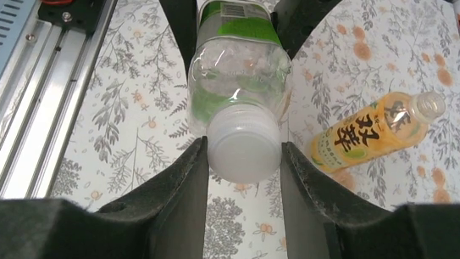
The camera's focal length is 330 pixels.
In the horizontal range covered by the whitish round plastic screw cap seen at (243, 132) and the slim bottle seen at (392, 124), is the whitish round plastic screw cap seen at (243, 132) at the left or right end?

left

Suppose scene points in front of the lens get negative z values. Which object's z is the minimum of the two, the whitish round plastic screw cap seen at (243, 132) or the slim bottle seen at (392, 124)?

the slim bottle

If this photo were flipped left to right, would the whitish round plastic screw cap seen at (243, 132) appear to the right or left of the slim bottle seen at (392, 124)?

right

